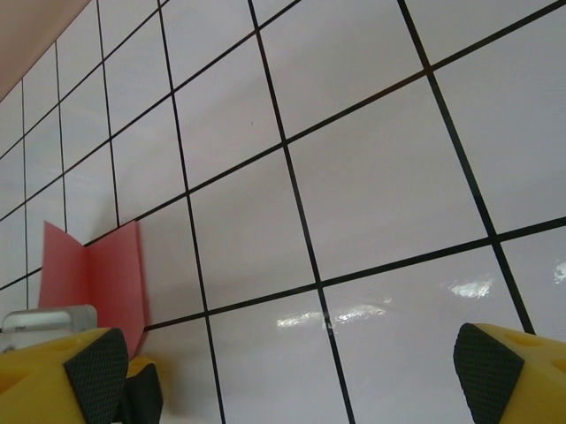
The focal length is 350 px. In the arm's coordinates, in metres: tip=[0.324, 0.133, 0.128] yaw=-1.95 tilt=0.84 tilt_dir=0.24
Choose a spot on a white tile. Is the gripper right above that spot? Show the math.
White tile: at (386, 194)
Spot straight below the gripper: (407, 310)
Gap right in the picture ≈ -0.006 m
Gap up in the picture ≈ 0.066 m
Picture right, in the arm's axes = (cos(yaw), sin(yaw)) = (cos(-1.95), sin(-1.95)) = (-0.370, -0.929)
Picture up, in the arm's axes = (-sin(yaw), cos(yaw)) = (0.929, -0.370)
Move = gap right · picture right + gap up · picture up = -0.006 · (-0.370, -0.929) + 0.066 · (0.929, -0.370) = (0.064, -0.019) m
Goal = tip + move = (0.324, 0.133) + (0.064, -0.019) = (0.388, 0.114) m
Length of the move = √(0.064² + (-0.019)²) = 0.067 m
Lined up (within 0.02 m)? 0.067 ≥ 0.02, so no
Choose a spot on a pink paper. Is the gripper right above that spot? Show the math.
Pink paper: at (99, 276)
Spot straight below the gripper: (407, 310)
Gap right in the picture ≈ -0.298 m
Gap up in the picture ≈ 0.026 m
Picture right, in the arm's axes = (cos(yaw), sin(yaw)) = (cos(-1.95), sin(-1.95)) = (-0.370, -0.929)
Picture up, in the arm's axes = (-sin(yaw), cos(yaw)) = (0.929, -0.370)
Move = gap right · picture right + gap up · picture up = -0.298 · (-0.370, -0.929) + 0.026 · (0.929, -0.370) = (0.134, 0.267) m
Goal = tip + move = (0.324, 0.133) + (0.134, 0.267) = (0.458, 0.400) m
Length of the move = √(0.134² + 0.267²) = 0.299 m
Lined up (within 0.02 m)? 0.299 ≥ 0.02, so no
